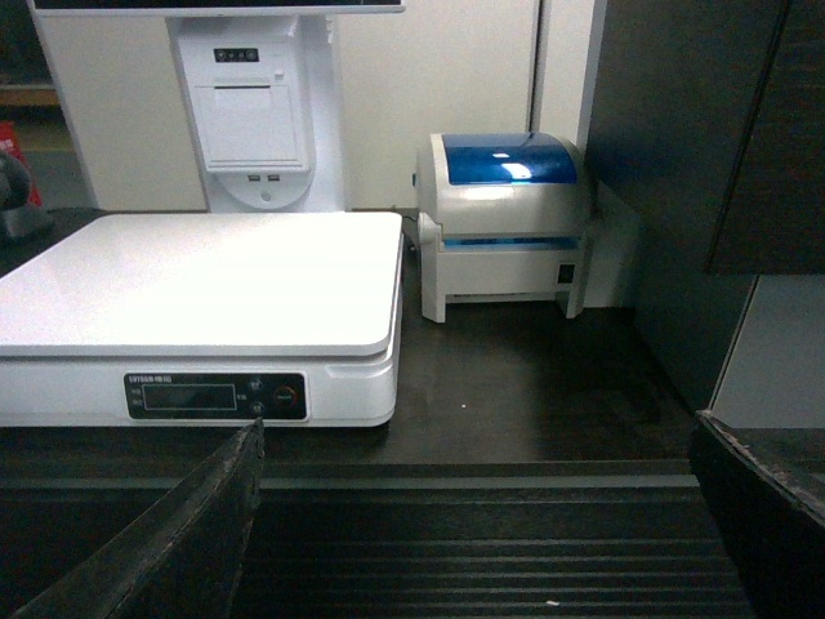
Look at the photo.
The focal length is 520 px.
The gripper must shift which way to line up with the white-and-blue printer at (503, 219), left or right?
right
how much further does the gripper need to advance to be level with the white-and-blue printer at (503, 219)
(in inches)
15.7in
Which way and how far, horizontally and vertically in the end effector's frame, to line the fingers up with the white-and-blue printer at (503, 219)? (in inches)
right by 2.4in, then down by 3.7in
